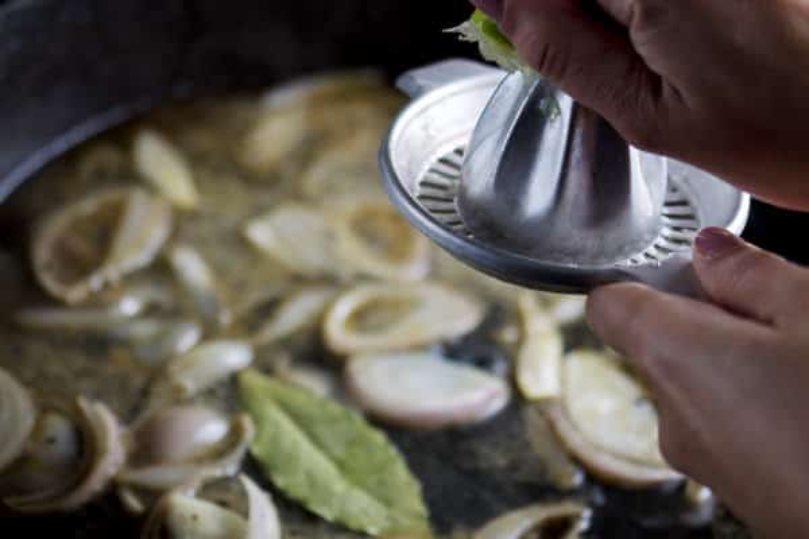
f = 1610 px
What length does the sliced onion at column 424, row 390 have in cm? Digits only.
5.1

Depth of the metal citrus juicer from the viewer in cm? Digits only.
39.4

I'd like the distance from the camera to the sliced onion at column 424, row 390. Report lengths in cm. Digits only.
51.0

